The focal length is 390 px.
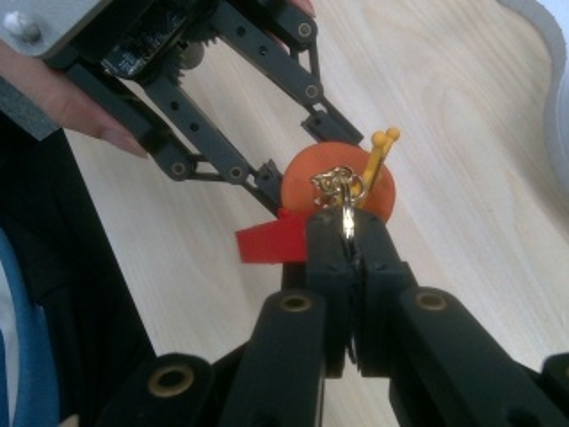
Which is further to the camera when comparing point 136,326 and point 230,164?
point 136,326

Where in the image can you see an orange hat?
[379,191]

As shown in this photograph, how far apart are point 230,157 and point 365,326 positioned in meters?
0.092

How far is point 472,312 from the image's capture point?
0.228 m

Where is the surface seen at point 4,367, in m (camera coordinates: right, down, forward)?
(-0.196, 0.108, 0.278)

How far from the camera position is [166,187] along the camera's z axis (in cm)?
27.5

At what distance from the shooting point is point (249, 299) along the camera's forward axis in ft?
0.826

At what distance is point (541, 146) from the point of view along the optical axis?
240mm

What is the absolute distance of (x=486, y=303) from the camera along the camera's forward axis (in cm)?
22.8

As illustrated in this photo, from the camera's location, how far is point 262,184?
154mm

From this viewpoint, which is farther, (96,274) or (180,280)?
(96,274)

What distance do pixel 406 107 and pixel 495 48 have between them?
0.244ft

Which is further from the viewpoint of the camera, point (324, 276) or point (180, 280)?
point (180, 280)

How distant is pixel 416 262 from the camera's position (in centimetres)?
23.9

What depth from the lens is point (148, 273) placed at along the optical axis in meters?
0.266

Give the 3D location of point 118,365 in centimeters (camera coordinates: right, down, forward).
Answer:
(-13.3, 12.2, 31.4)

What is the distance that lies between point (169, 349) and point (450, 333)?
22.8 centimetres

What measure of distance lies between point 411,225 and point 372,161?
0.457ft
